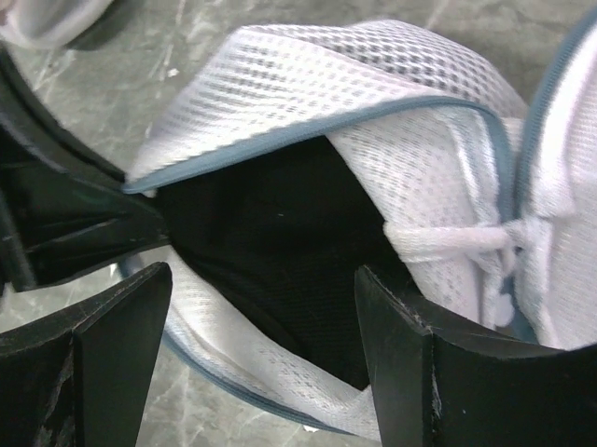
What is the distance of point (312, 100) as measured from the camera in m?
0.130

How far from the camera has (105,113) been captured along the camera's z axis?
306mm

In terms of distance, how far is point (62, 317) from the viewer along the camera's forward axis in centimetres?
9.0

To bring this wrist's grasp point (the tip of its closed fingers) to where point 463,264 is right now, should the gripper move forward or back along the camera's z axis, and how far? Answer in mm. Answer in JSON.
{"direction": "back", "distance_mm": 20}

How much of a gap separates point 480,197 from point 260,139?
7.3cm

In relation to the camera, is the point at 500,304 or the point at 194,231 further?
the point at 194,231

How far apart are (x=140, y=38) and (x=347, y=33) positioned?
0.223 m

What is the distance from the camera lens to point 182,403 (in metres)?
0.251

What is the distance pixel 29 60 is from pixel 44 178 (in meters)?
0.270

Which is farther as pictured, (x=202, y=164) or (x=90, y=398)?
(x=202, y=164)

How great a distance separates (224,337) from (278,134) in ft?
0.285

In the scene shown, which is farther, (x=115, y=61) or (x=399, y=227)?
(x=115, y=61)

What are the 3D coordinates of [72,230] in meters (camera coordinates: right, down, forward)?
(-0.106, 0.003, 0.184)

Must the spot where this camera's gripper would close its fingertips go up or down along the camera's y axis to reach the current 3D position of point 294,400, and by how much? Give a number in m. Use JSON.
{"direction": "down", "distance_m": 0.049}

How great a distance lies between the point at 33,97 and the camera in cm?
16.9

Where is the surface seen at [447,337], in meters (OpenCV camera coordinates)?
(0.028, 0.022, 0.078)

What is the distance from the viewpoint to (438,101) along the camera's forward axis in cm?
12.2

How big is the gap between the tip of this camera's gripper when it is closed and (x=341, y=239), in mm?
37

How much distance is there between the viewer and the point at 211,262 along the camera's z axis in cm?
18.8

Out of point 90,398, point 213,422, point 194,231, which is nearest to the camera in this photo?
point 90,398

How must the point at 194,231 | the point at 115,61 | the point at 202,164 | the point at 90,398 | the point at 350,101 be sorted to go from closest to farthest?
the point at 90,398
the point at 350,101
the point at 202,164
the point at 194,231
the point at 115,61

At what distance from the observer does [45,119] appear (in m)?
0.169

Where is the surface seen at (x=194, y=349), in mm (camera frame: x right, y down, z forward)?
(-44, 54, 170)

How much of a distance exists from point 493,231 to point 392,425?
6.5 centimetres

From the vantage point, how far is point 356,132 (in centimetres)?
13.0

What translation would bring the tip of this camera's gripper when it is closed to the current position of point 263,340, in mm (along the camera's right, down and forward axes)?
(-1, 29, 14)

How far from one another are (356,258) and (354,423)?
2.38 inches
